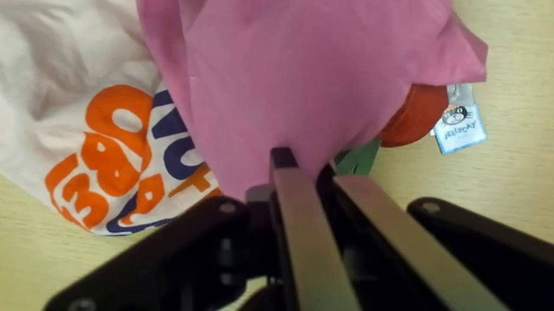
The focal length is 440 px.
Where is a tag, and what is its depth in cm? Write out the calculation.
Position in the image: (460, 132)
Edge pixels: (435, 134), (480, 119)
Apparent span = sqrt((480 - 435)^2 + (134 - 119)^2) = 47 px
True span: about 3.2 cm
Distance = focal length * true span / apparent span = 440 * 3.2 / 47 = 30.0 cm
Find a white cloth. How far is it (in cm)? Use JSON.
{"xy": [7, 45], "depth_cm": 33.2}
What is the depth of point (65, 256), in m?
0.384
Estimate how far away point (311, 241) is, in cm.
9.8
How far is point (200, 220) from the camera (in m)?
0.112
